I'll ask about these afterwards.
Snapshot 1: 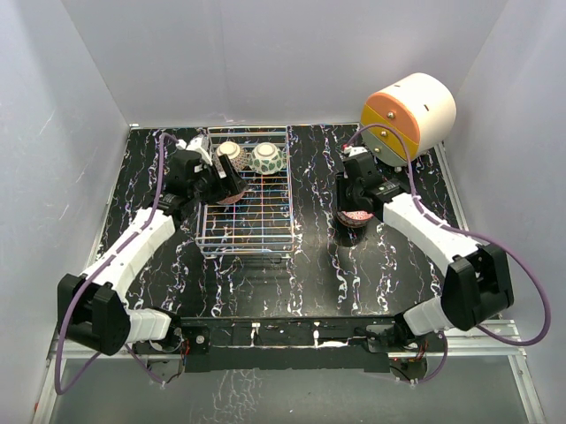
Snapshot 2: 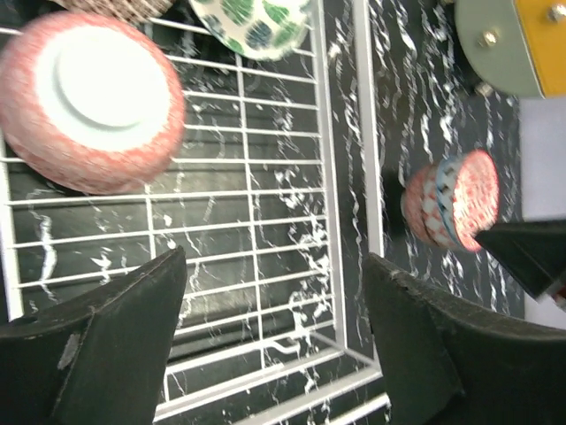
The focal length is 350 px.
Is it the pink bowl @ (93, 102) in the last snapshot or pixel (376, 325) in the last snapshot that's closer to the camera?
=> Pixel (376, 325) in the last snapshot sits closer.
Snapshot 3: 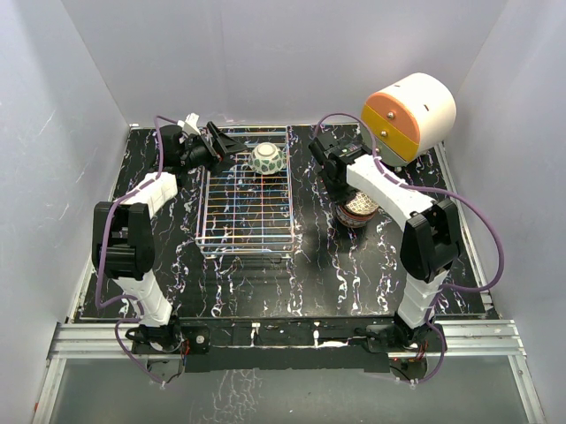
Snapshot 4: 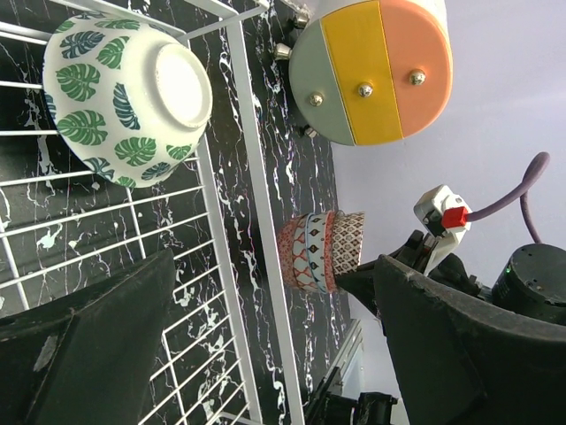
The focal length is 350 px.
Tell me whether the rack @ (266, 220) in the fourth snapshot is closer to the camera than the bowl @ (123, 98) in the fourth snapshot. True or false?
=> false
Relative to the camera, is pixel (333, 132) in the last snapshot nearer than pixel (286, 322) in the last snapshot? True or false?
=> false
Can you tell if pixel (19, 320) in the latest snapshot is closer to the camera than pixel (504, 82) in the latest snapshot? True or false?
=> true
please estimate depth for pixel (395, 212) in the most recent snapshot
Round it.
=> That's 0.82 m.
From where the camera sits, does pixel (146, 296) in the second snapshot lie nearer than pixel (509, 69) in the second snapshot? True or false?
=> true
